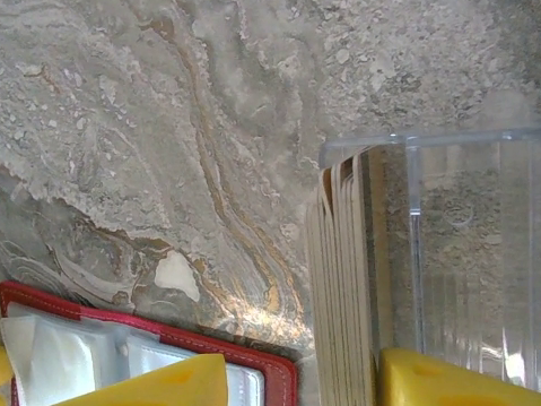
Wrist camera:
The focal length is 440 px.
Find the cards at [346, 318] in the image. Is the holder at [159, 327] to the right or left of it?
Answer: Left
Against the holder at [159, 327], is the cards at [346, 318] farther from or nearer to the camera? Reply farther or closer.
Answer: Closer
